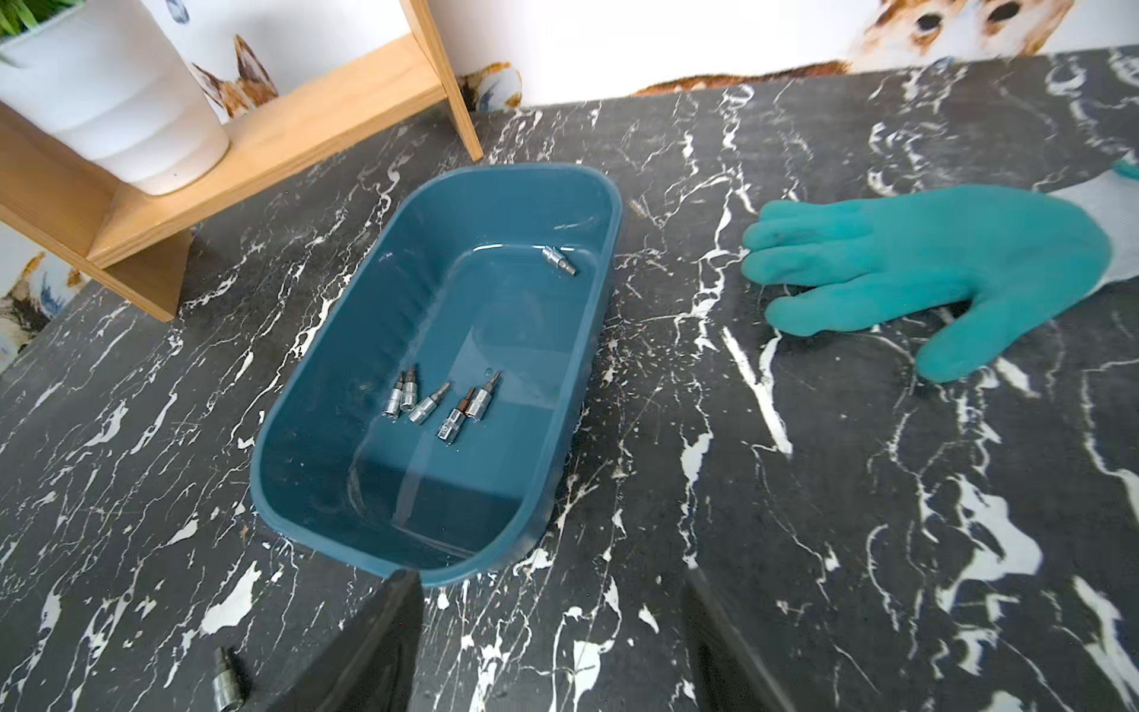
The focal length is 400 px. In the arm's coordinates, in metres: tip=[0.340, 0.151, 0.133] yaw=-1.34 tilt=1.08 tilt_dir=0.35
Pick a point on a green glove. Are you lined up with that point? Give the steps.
Green glove: pixel (1006, 248)
Spot straight below the gripper: (611, 620)
Offset right in the image ≈ 0.231 m
Offset up in the image ≈ 0.158 m
Image right, in the arm's axes = (cos(yaw), sin(yaw)) = (cos(-1.34), sin(-1.34)) = (0.229, -0.973)
Image up, in the arm's axes = (-sin(yaw), cos(yaw)) = (0.973, 0.229)
Move = offset right · image right + offset up · image up = 0.231 · (0.229, -0.973) + 0.158 · (0.973, 0.229) = (0.207, -0.189) m
Target = tip + move = (0.340, 0.151) + (0.207, -0.189) = (0.547, -0.038) m
Distance to move = √(0.207² + (-0.189)²) = 0.280 m
Lined up (within 0.02 m)? 0.280 ≥ 0.02, so no
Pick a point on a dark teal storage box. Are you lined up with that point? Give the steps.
Dark teal storage box: pixel (457, 300)
Spot straight below the gripper: (611, 620)
Offset right in the image ≈ -0.107 m
Offset up in the image ≈ 0.206 m
Image right, in the arm's axes = (cos(yaw), sin(yaw)) = (cos(-1.34), sin(-1.34)) = (0.229, -0.973)
Image up, in the arm's axes = (-sin(yaw), cos(yaw)) = (0.973, 0.229)
Move = offset right · image right + offset up · image up = -0.107 · (0.229, -0.973) + 0.206 · (0.973, 0.229) = (0.176, 0.151) m
Target = tip + move = (0.340, 0.151) + (0.176, 0.151) = (0.516, 0.302) m
Distance to move = √(0.176² + 0.151²) = 0.232 m
Lined up (within 0.02 m)? 0.232 ≥ 0.02, so no
